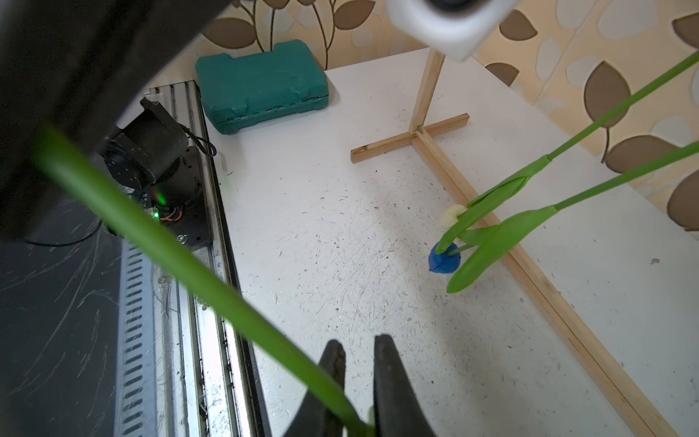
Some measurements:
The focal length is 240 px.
the teal case maximum length: 243 mm
the teal case camera distance: 483 mm
